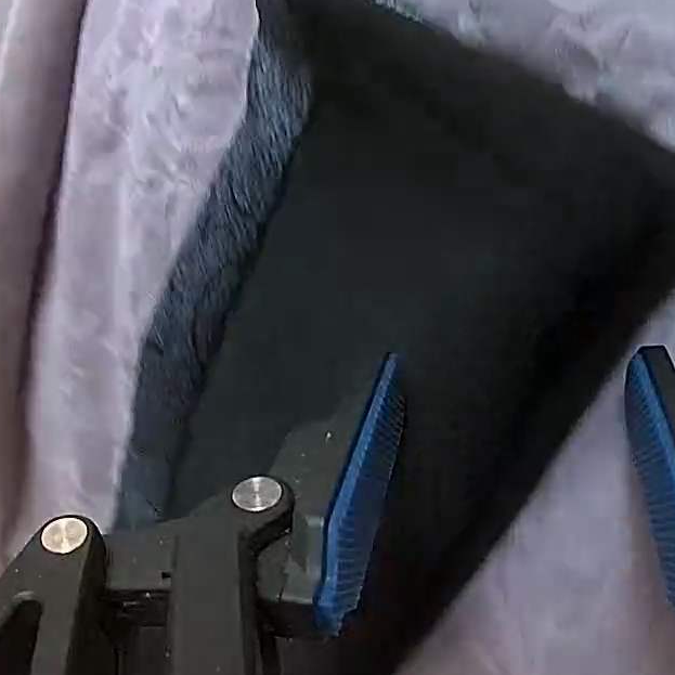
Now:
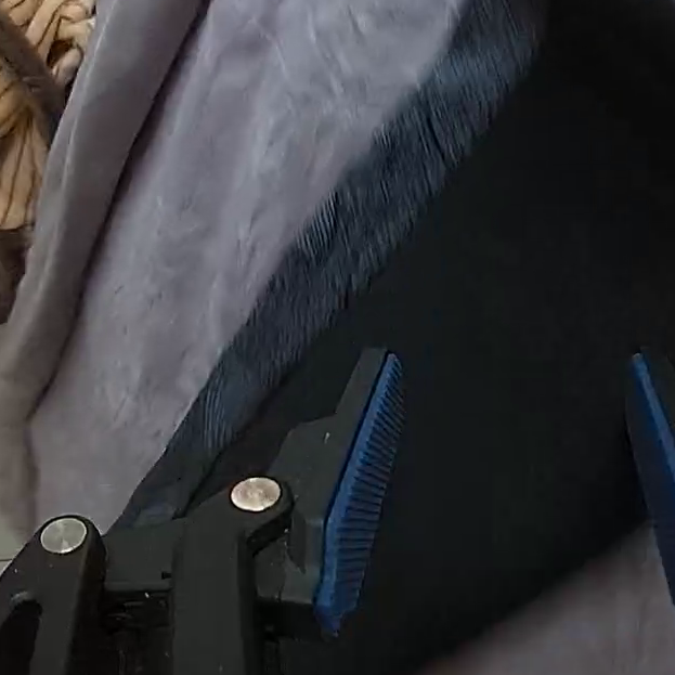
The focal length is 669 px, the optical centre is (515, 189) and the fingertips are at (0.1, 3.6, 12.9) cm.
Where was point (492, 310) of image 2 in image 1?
[325, 352]
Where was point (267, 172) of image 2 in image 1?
[133, 260]
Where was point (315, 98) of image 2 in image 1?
[158, 180]
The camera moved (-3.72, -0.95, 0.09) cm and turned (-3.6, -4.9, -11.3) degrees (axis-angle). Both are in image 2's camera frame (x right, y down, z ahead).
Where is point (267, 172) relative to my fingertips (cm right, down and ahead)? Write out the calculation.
In image 1: (133, 260)
Lens distortion: too large to triangulate
Estimated depth ≈ 26.1 cm
Right of the camera ≈ -10.2 cm
Down from the camera ≈ -0.7 cm
From the fingertips = (right, down, depth) - fingertips = (-10.2, -0.7, 26.1) - (0.1, 3.6, 12.9) = (-10.3, -4.3, 13.2) cm
Between the fingers? no
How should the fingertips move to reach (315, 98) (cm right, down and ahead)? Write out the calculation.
In image 1: (158, 180)
Lens distortion: too large to triangulate
Estimated depth ≈ 24.0 cm
Right of the camera ≈ -7.4 cm
Down from the camera ≈ -3.4 cm
From the fingertips = (right, down, depth) - fingertips = (-7.4, -3.4, 24.0) - (0.1, 3.6, 12.9) = (-7.5, -7.0, 11.1) cm
Between the fingers? no
